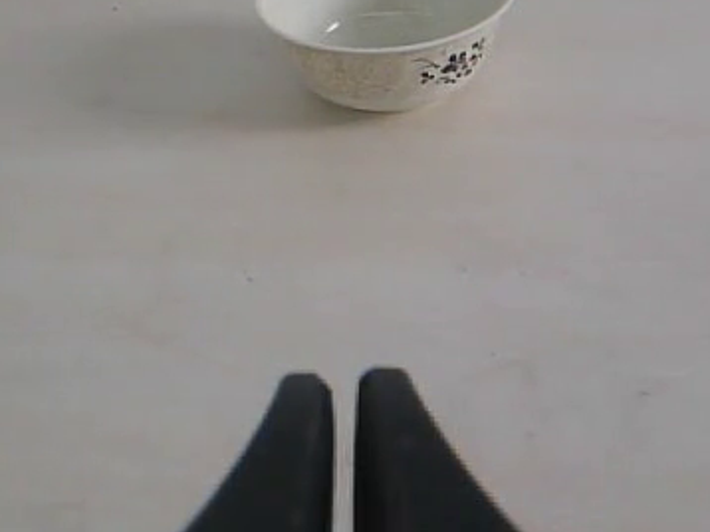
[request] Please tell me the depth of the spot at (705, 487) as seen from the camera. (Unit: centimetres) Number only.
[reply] 30.8
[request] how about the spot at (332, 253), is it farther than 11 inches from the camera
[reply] Yes
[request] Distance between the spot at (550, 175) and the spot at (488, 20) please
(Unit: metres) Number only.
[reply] 0.074
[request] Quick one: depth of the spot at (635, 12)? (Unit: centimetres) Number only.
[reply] 53.5
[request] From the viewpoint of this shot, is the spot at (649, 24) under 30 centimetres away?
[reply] No
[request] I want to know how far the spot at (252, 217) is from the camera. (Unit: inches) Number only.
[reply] 16.8
